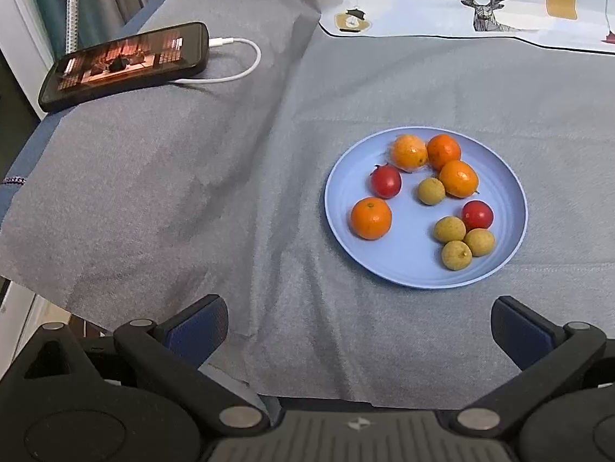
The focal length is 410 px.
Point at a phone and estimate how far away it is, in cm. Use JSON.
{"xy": [160, 56], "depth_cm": 29.8}
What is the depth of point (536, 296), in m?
0.340
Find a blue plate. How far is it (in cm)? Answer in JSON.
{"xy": [405, 256], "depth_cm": 36.4}
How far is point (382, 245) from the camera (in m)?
0.372
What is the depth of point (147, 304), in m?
0.226
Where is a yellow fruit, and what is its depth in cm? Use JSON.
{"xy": [456, 256], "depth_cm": 34.4}
